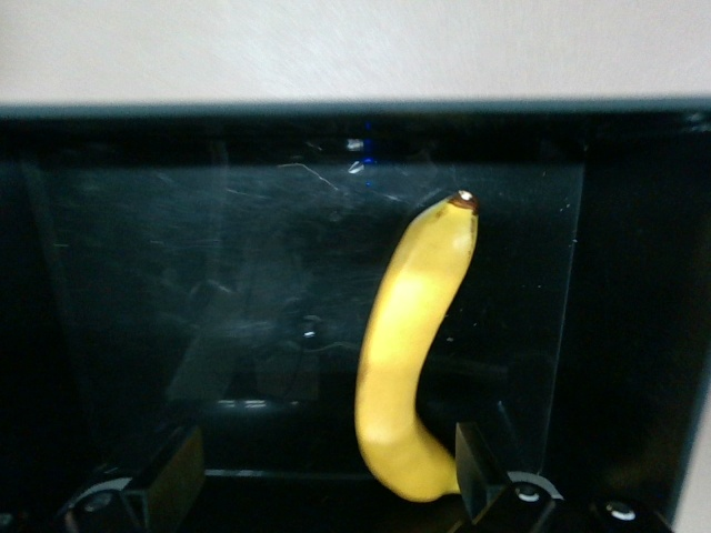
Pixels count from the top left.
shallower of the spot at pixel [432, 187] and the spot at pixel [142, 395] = spot at pixel [432, 187]
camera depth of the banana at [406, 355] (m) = 0.22
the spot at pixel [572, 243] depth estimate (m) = 0.24
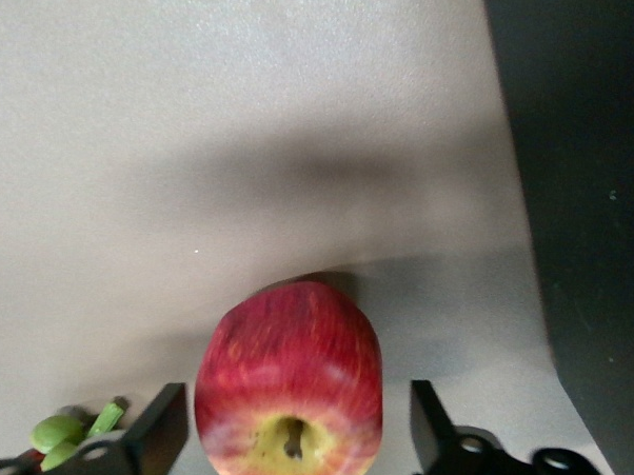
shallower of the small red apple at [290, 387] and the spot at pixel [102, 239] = small red apple at [290, 387]
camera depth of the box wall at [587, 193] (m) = 0.10
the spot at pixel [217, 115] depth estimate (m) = 0.15
